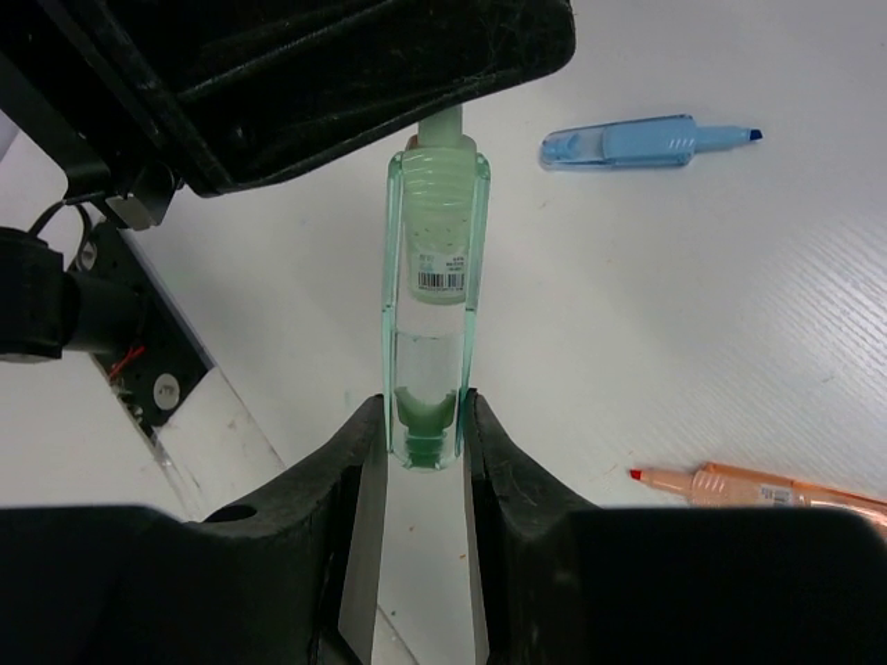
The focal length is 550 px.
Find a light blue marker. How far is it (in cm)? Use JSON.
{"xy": [654, 142], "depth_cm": 29.3}
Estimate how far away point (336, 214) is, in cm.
39.6
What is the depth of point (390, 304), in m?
0.143
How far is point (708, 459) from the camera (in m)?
0.282
